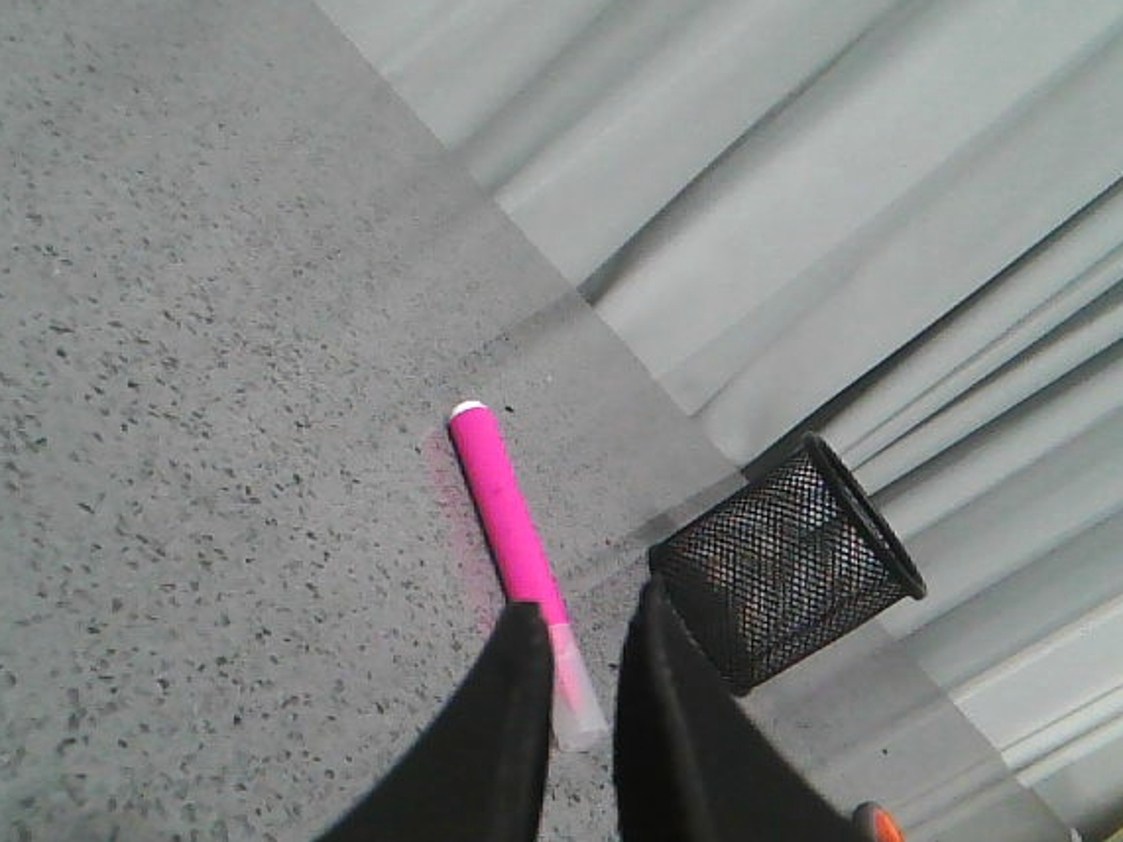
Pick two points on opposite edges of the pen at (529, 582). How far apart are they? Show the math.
Physical size ~ 12.7 cm
Opposite edges: (465, 401), (588, 748)
Apparent size = sqrt((588 - 465)**2 + (748 - 401)**2) = 368 px
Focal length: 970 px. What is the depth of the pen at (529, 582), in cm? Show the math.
Distance from the camera = focal length * physical size / apparent size = 970 * 12.7 / 368 = 33.5 cm
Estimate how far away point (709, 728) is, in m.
0.09
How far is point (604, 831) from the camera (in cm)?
27.6
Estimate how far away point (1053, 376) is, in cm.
83.3
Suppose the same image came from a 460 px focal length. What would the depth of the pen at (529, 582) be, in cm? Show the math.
Distance from the camera = focal length * physical size / apparent size = 460 * 12.7 / 368 = 15.9 cm
